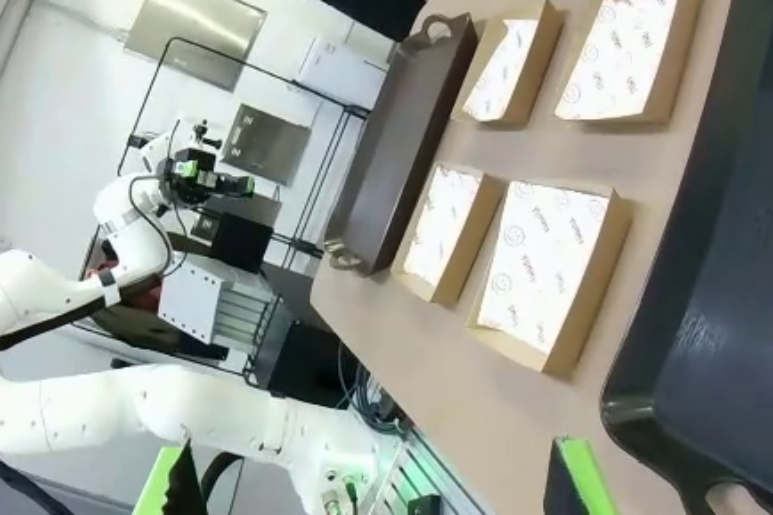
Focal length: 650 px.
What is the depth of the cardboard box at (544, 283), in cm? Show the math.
Real span ~ 14.5 cm
Endpoints: (521, 362), (574, 188)
Span in pixels = sqrt((574 - 521)**2 + (362 - 188)**2) = 182 px
Distance from the camera = focal length * real span / span in pixels = 650 * 14.5 / 182 = 51.8 cm
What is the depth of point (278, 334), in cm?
184.9
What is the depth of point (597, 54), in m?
0.527
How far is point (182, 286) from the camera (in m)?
2.097
